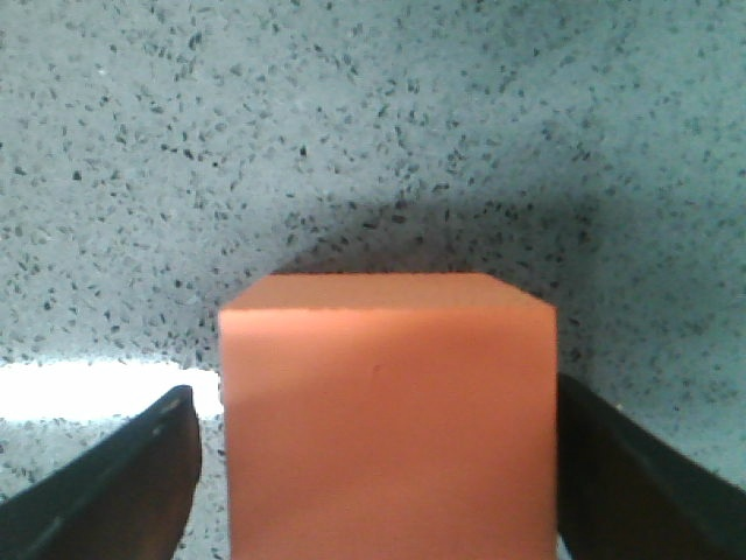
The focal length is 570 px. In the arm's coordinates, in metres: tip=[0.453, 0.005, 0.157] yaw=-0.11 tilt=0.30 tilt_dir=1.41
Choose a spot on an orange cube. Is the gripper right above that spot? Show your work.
Orange cube: at (389, 399)
Going straight down, the gripper lands at: (384, 424)
Offset right in the image ≈ 0.001 m
Offset up in the image ≈ 0.009 m
Image right, in the arm's axes = (cos(yaw), sin(yaw)) = (cos(-0.11), sin(-0.11)) = (0.994, -0.110)
Image up, in the arm's axes = (-sin(yaw), cos(yaw)) = (0.110, 0.994)
Move = offset right * image right + offset up * image up = 0.001 * (0.994, -0.110) + 0.009 * (0.110, 0.994) = (0.002, 0.009) m
New position = tip + move = (0.453, 0.005) + (0.002, 0.009) = (0.455, 0.014) m
Length of the move = sqrt(0.002^2 + 0.009^2) = 0.009 m
Lined up (within 0.02 m)? 0.009 < 0.02, so yes
